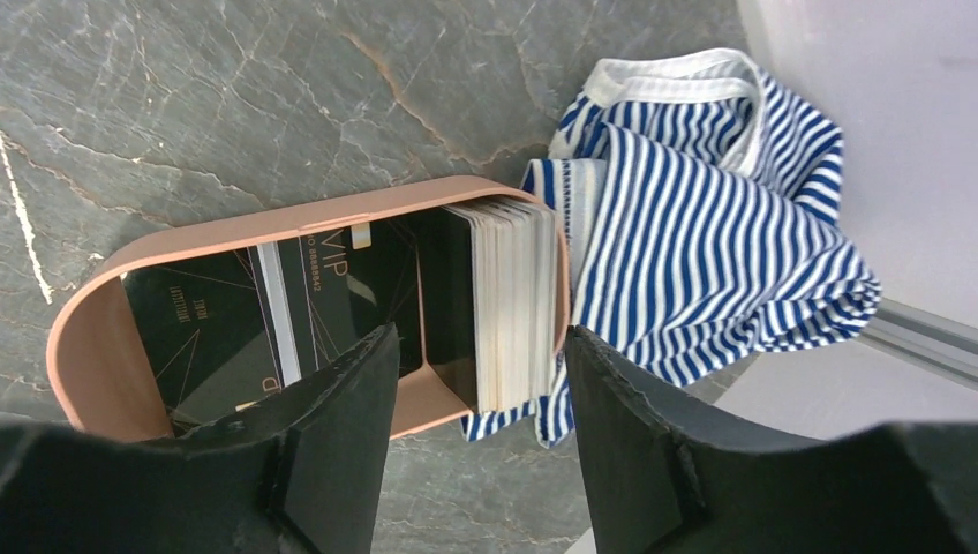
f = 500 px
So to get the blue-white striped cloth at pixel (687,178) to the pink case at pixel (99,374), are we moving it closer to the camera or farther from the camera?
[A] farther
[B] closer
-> B
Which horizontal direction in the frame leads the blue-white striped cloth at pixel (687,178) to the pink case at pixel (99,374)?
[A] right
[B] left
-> B
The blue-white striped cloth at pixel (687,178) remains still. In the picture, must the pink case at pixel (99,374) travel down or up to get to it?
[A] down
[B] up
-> B
